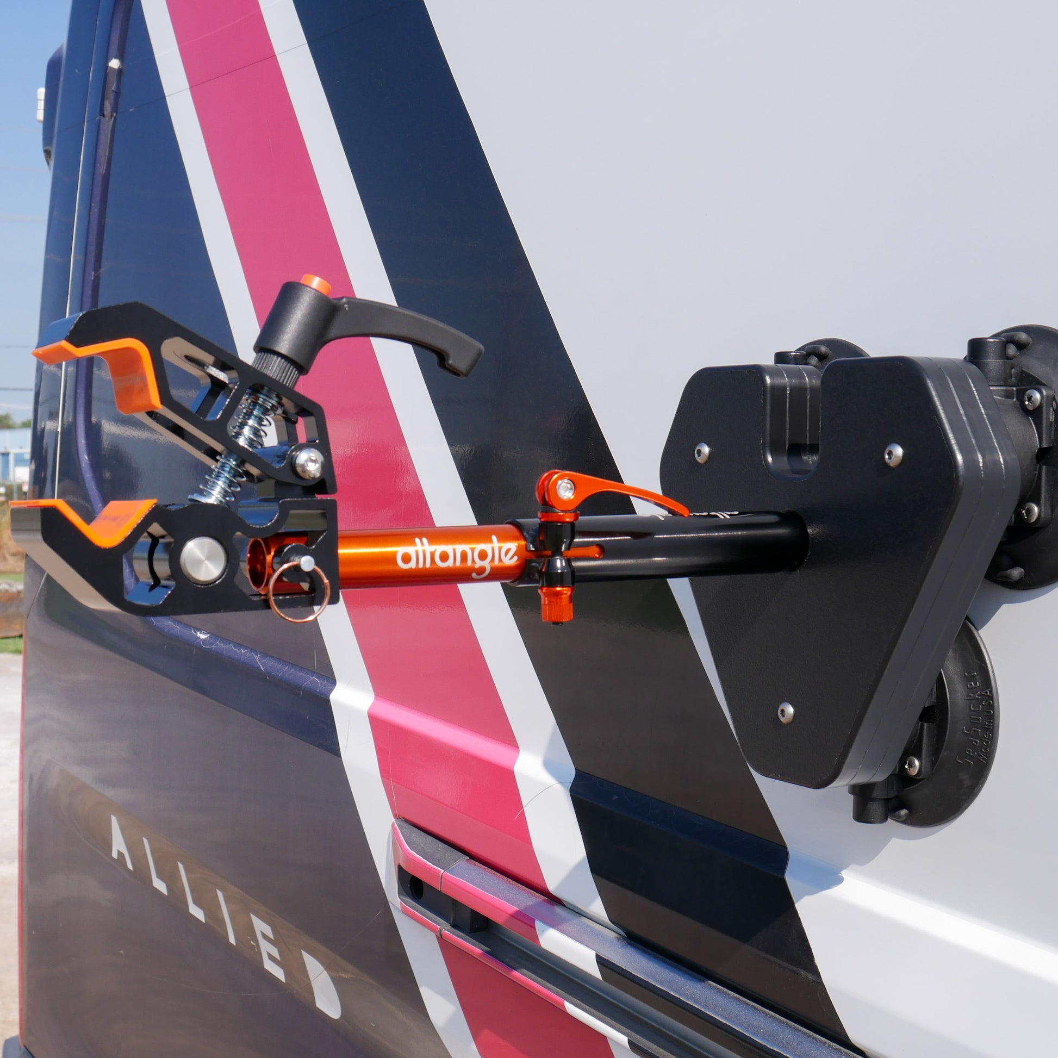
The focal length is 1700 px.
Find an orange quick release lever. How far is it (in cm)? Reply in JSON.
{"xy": [565, 533], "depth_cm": 90.7}
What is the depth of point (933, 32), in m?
0.93
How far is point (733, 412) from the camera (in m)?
0.97
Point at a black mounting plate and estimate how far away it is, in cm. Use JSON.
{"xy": [855, 553], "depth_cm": 89.5}
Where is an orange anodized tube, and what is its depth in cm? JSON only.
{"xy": [408, 556], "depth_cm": 87.8}
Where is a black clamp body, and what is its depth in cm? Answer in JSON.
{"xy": [228, 448], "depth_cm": 87.1}
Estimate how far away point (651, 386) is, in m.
1.10
